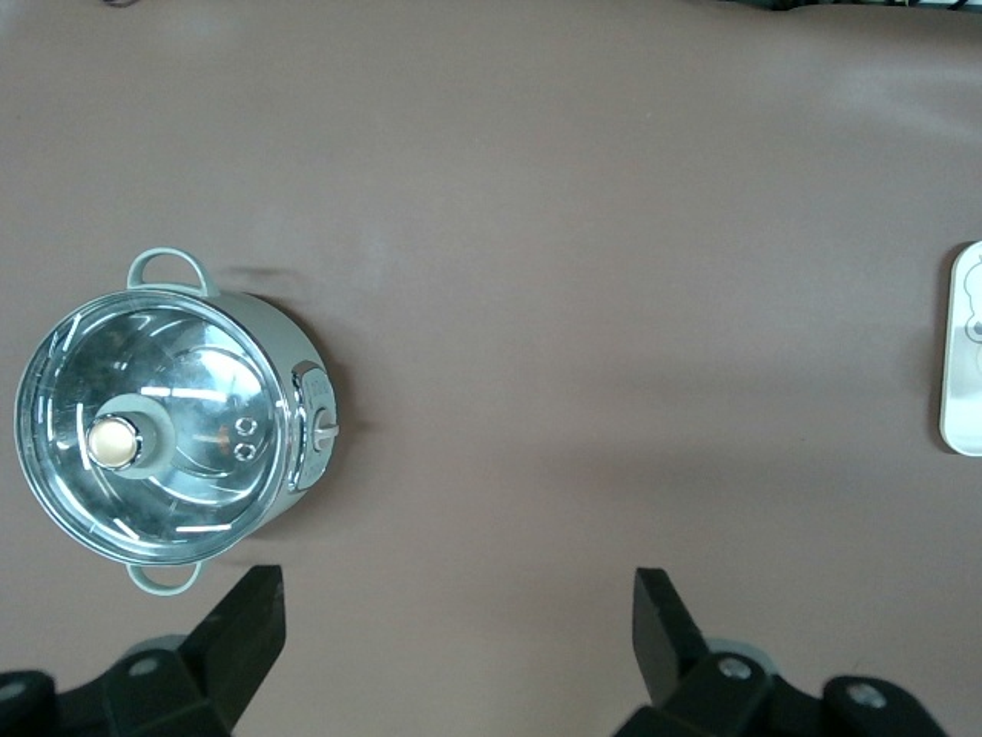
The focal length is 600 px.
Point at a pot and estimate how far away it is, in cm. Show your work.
Position in the image: (164, 461)
Edge pixels: (53, 516), (289, 318)
Size in the image = √((289 − 53)² + (516 − 318)²) = 308 px
True size ≈ 27.2 cm
Distance from the camera = focal length × true size / size in the image = 600 × 27.2 / 308 = 53.0 cm
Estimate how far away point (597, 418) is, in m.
0.629
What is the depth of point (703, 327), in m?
0.618
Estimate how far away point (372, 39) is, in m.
0.605
